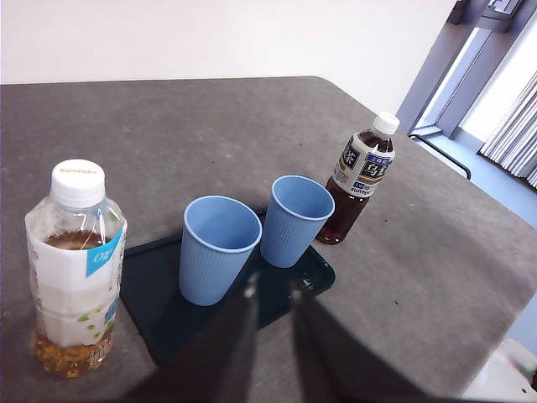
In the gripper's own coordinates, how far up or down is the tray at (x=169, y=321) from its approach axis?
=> down 19.5 cm
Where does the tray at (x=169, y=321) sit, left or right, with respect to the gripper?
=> left
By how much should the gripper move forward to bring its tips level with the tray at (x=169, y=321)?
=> ~23.7 cm
